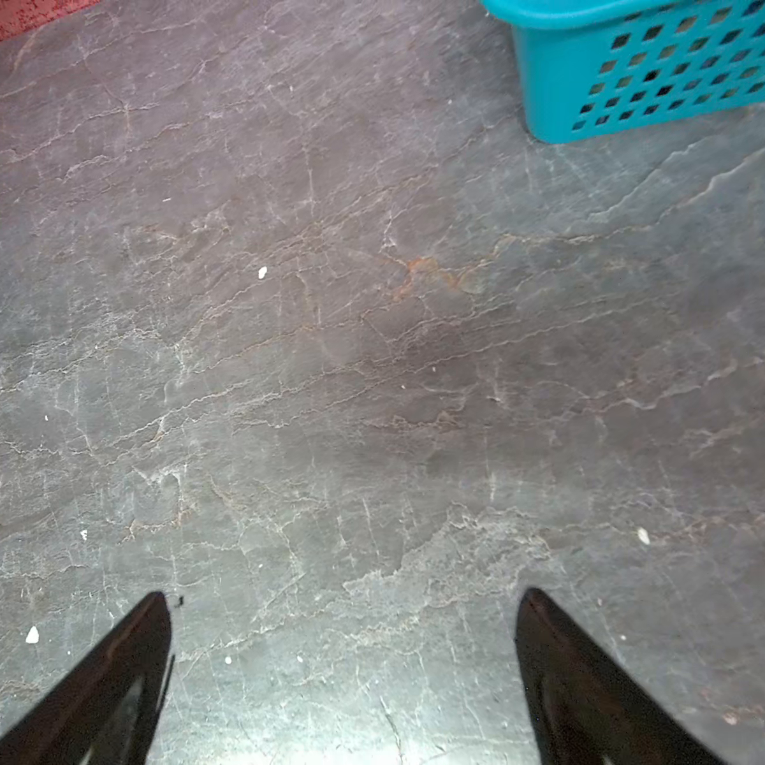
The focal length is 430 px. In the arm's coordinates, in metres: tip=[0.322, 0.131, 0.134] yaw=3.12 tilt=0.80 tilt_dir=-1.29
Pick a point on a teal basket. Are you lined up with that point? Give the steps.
Teal basket: pixel (623, 65)
Where the gripper would land if it went straight down: (408, 557)
Offset right in the image ≈ 0.105 m
Offset up in the image ≈ 0.182 m
Image right, in the arm's axes = (cos(yaw), sin(yaw)) = (cos(3.12), sin(3.12)) = (-1.000, 0.022)
Image up, in the arm's axes = (-sin(yaw), cos(yaw)) = (-0.022, -1.000)
Move = offset right × image right + offset up × image up = 0.105 × (-1.000, 0.022) + 0.182 × (-0.022, -1.000) = (-0.109, -0.180) m
New position = tip + move = (0.322, 0.131) + (-0.109, -0.180) = (0.213, -0.049) m
Distance to move = √((-0.109)² + (-0.180)²) = 0.210 m
Lined up (within 0.02 m)? 0.210 ≥ 0.02, so no
